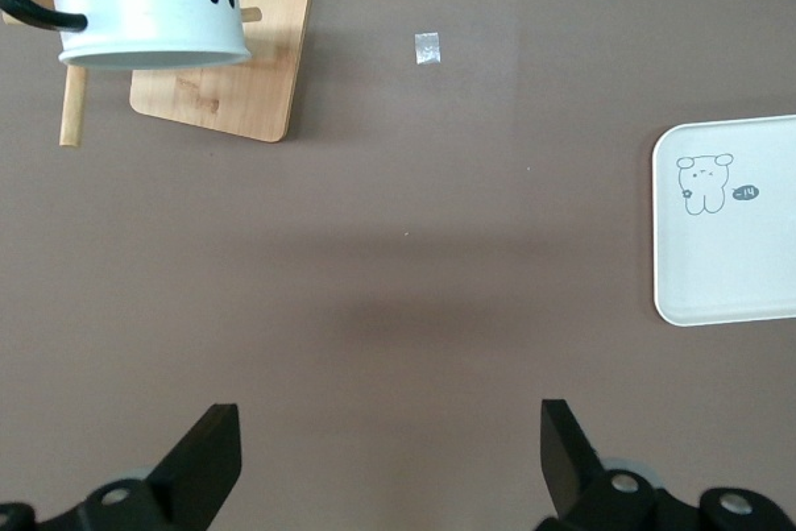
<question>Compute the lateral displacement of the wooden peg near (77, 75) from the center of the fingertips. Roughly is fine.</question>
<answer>left by 19 cm</answer>
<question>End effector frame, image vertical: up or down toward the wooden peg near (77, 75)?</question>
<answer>up</answer>
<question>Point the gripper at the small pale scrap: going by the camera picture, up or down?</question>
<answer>up</answer>
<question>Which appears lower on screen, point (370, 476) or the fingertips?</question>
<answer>point (370, 476)</answer>
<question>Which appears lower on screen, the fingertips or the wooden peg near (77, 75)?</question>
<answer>the fingertips</answer>
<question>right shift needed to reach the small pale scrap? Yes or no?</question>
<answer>yes</answer>
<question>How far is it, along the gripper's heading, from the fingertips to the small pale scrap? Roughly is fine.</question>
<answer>about 37 cm</answer>
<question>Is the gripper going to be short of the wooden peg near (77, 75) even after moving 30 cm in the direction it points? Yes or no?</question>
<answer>no</answer>
